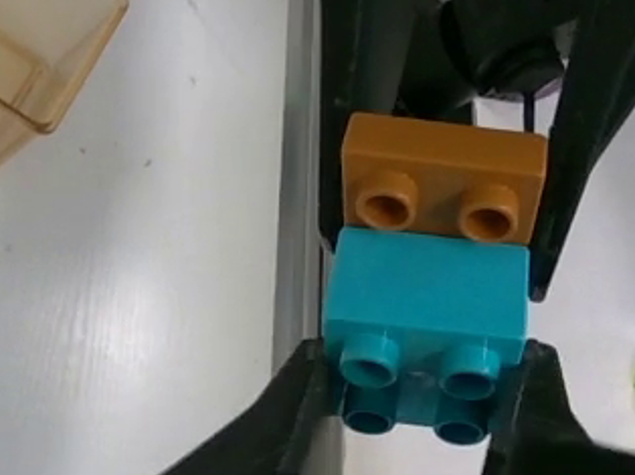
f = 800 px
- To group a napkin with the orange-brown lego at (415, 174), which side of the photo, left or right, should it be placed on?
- right
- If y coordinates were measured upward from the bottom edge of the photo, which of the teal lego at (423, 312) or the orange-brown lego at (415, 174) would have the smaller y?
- the teal lego
